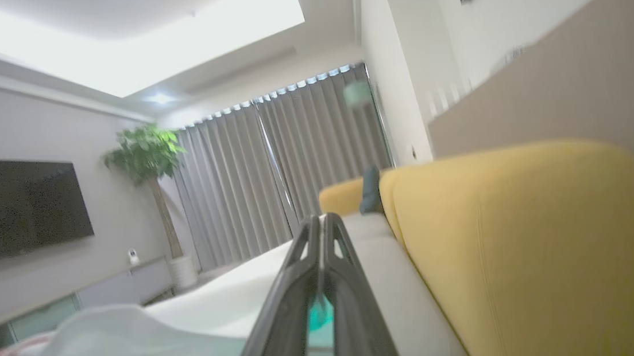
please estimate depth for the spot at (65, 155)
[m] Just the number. 2.63
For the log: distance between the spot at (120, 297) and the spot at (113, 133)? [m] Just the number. 1.93
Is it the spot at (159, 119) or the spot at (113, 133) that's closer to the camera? spot at (113, 133)
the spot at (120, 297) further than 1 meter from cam Yes
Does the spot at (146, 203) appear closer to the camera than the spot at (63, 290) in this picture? No
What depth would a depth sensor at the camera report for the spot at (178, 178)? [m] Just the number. 4.06
